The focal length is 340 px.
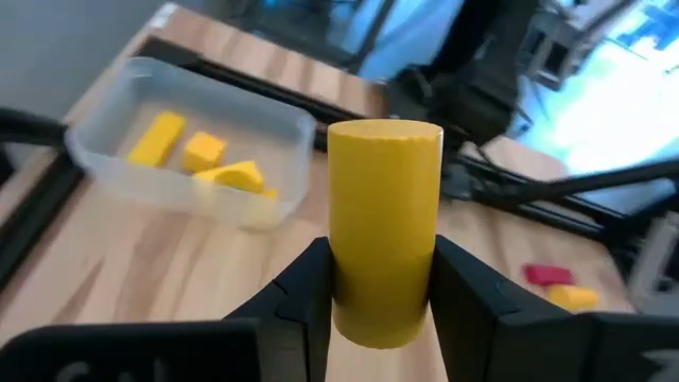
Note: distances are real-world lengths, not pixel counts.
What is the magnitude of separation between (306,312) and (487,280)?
0.040 meters

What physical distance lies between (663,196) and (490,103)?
1.162 feet

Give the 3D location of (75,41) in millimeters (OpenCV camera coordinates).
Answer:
(-1111, -636, 1415)

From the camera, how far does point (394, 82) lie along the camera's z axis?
54.2 cm

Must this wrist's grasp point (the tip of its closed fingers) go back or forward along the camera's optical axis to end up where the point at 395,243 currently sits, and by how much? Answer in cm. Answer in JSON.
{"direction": "back", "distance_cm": 2.7}

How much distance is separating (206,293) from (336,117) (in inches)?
10.62

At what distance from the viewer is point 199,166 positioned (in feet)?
1.110

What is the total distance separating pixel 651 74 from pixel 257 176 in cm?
344.8

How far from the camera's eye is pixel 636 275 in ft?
1.712

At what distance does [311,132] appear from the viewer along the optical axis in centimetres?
35.3

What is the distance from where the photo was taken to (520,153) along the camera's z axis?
61.1 cm

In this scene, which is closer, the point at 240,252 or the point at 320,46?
the point at 240,252

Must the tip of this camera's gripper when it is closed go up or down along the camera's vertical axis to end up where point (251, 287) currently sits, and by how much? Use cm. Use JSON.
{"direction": "down", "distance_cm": 6.4}

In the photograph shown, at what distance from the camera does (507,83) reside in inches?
14.30

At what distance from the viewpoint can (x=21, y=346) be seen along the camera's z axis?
1.43 inches

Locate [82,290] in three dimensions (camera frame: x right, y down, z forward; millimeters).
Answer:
(-197, 72, 257)

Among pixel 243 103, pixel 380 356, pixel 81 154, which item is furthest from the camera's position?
pixel 243 103

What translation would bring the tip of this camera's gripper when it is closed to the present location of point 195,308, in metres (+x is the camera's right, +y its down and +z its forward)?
(-0.131, 0.074, 0.171)

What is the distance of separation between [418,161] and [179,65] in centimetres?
40.7

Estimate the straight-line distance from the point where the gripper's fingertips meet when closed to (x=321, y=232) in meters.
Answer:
0.263

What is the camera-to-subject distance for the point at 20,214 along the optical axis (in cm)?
25.9

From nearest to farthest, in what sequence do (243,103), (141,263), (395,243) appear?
(395,243) → (141,263) → (243,103)

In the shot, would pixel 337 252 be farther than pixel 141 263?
No

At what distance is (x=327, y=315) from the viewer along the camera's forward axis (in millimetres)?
93

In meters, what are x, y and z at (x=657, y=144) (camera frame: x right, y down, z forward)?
(2.317, -0.368, 2.507)

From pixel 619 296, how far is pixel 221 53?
2.190 ft

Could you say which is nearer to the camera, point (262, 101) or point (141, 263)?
point (141, 263)
